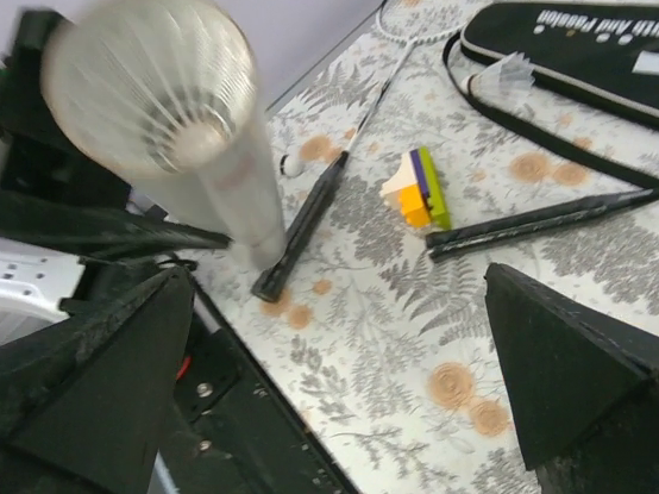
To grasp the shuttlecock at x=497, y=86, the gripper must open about 6.5 cm.
